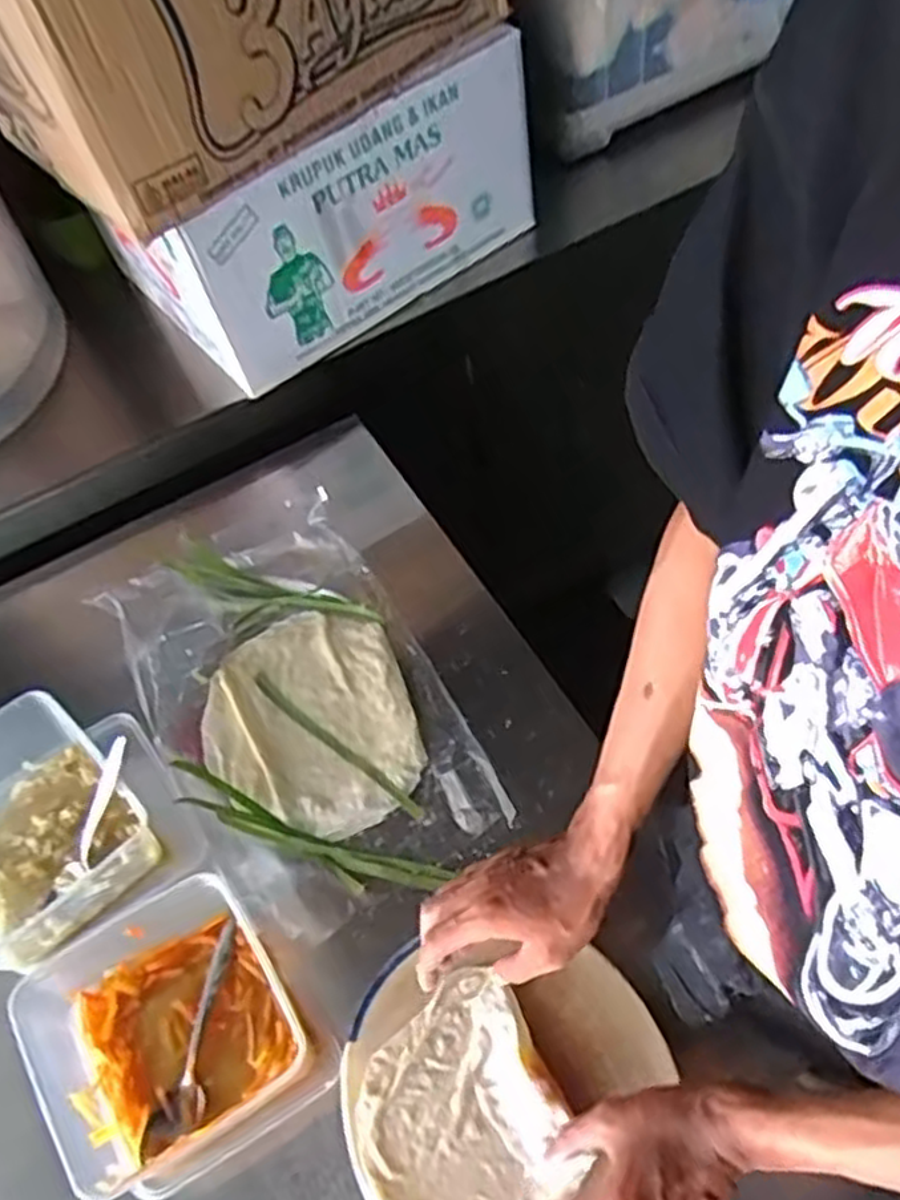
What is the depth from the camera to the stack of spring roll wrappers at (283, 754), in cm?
75.0
